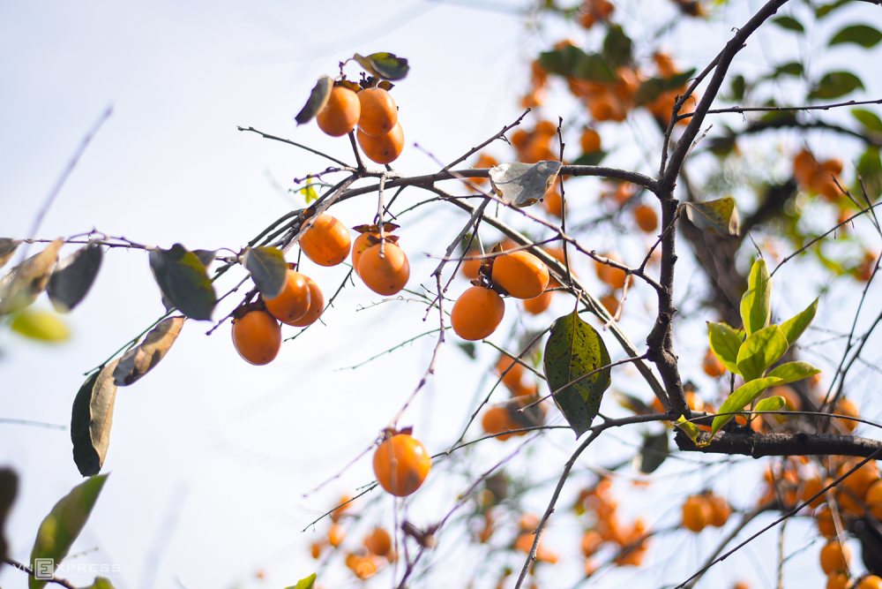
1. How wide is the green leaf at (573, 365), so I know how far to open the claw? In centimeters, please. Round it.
About 5 cm across.
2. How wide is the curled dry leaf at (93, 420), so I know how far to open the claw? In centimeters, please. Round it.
About 3 cm across.
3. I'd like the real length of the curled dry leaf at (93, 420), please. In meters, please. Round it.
About 0.09 m.
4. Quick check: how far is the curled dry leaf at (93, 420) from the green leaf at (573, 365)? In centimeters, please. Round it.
Somewhere around 38 cm.
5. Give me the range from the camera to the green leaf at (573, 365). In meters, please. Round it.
Estimated at 0.59 m.
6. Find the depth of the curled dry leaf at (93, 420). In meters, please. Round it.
Estimated at 0.54 m.
